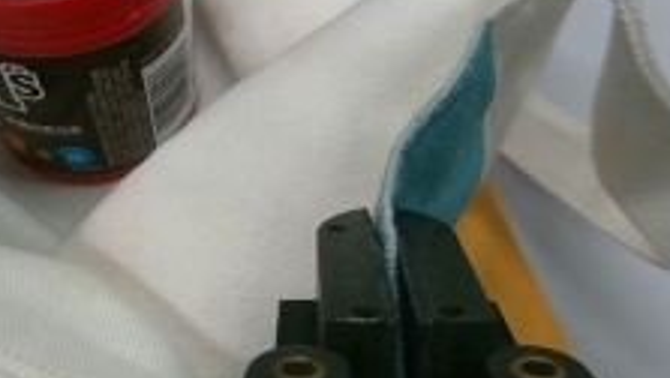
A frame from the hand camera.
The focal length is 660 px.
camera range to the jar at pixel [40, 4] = 13.1 cm
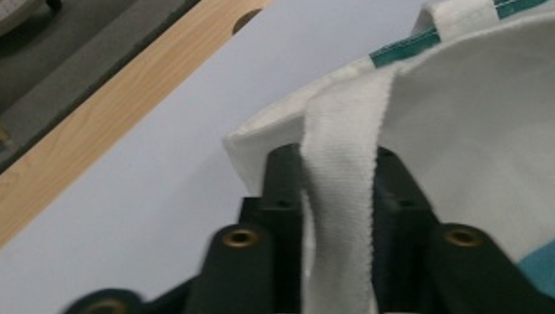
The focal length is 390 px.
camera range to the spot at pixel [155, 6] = 142.8 cm
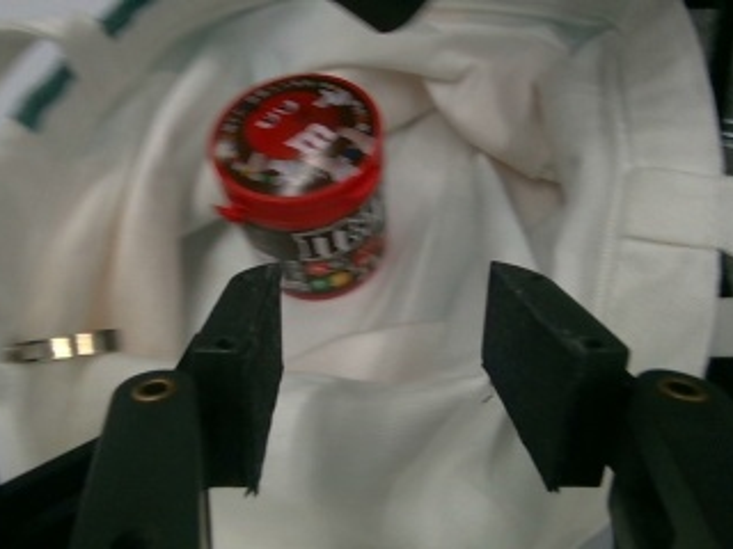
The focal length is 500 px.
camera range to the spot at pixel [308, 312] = 22.1 cm
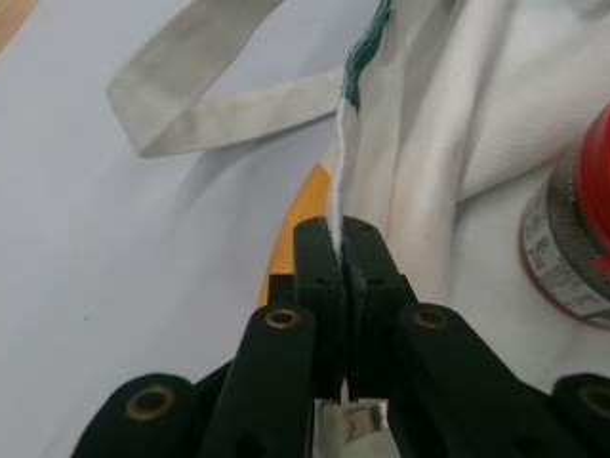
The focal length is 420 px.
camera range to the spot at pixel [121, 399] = 5.4 cm
